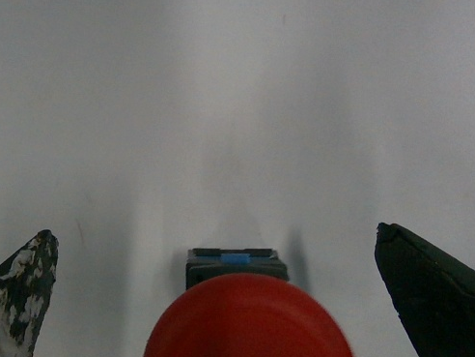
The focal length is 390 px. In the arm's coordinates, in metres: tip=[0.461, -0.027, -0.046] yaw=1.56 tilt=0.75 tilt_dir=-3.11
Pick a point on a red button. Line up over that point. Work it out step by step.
Red button: at (249, 324)
Going straight down, the gripper lands at: (217, 241)
Error right in the picture: about 0.004 m
Error up in the picture: about -0.016 m
Picture right, in the arm's axes = (cos(yaw), sin(yaw)) = (cos(1.56), sin(1.56)) = (0.011, 1.000)
Picture up, in the arm's axes = (-sin(yaw), cos(yaw)) = (-1.000, 0.011)
Move = error right * picture right + error up * picture up = 0.004 * (0.011, 1.000) + (-0.016) * (-1.000, 0.011) = (0.016, 0.004) m
New position = tip + move = (0.461, -0.027) + (0.016, 0.004) = (0.477, -0.023) m
Length of the move = sqrt(0.016^2 + 0.004^2) = 0.016 m
Lined up to begin with (within 0.02 m)? 0.016 < 0.02, so yes
